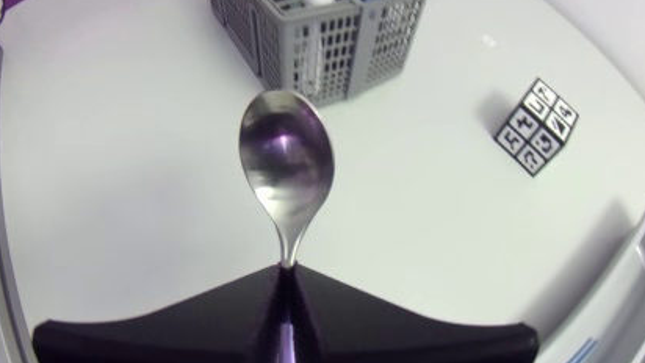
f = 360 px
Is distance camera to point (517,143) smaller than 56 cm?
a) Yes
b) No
a
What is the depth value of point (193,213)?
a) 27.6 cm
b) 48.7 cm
a
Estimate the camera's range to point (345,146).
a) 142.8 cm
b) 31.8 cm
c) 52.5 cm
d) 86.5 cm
b
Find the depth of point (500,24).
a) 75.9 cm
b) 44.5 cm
b
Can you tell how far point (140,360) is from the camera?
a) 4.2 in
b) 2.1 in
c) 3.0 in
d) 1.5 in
d
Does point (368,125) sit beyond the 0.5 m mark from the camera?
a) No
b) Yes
a
